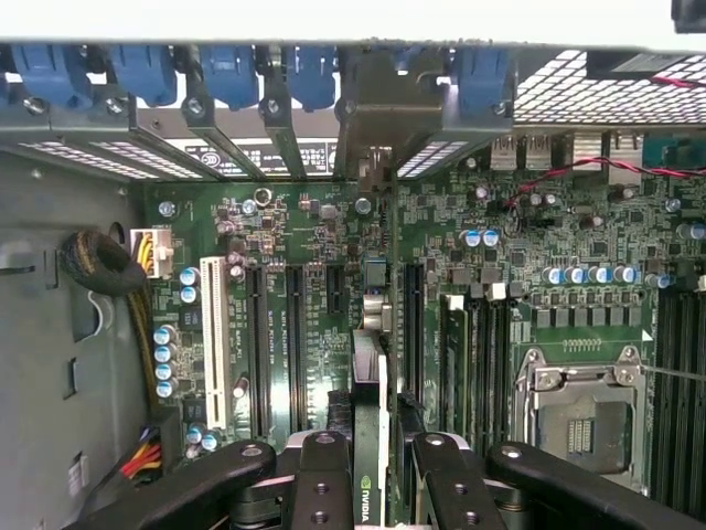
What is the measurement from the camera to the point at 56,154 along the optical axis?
13.9 cm

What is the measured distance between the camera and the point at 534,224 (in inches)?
8.70

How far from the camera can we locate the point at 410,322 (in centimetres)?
22.8

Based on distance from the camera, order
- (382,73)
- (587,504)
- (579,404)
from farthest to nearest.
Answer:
(579,404), (382,73), (587,504)

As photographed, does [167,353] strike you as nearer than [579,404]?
Yes

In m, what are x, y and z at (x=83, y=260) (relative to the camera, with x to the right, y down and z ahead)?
(-0.099, -0.004, 0.158)

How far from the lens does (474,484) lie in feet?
0.287

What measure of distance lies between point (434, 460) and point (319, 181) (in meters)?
0.157

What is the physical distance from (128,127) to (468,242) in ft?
0.529

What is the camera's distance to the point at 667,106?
0.541 ft

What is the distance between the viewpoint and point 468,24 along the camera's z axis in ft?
0.247

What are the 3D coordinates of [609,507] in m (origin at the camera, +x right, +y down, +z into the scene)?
(0.049, 0.045, 0.081)

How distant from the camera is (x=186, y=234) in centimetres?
22.1

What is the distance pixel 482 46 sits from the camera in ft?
0.256

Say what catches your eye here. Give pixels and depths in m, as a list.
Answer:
- gpu [370, 407]: 0.127 m
- processor socket [579, 414]: 0.239 m

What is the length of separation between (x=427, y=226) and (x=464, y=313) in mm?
51

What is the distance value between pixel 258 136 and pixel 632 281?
0.208 metres

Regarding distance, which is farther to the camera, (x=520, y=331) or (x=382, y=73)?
(x=520, y=331)
